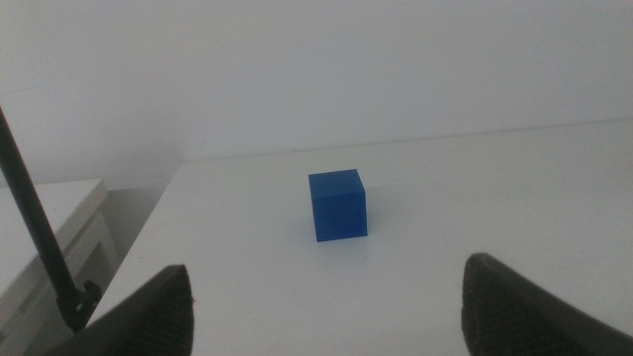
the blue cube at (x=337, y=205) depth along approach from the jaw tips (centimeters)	28
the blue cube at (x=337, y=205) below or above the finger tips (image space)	above
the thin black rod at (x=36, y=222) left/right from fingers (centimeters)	left 26
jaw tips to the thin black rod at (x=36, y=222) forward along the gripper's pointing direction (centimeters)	27
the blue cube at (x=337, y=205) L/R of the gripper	right
